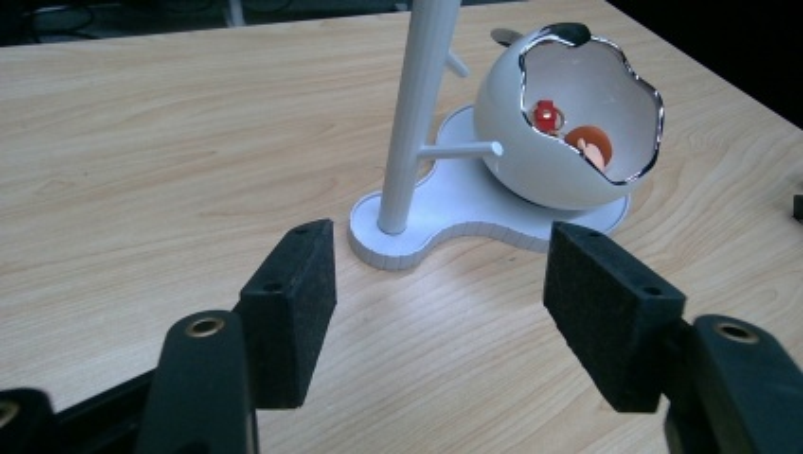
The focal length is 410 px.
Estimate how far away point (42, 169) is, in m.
0.277
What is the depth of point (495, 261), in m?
0.295
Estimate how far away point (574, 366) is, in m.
0.255
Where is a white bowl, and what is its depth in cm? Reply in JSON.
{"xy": [565, 67], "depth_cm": 32.7}
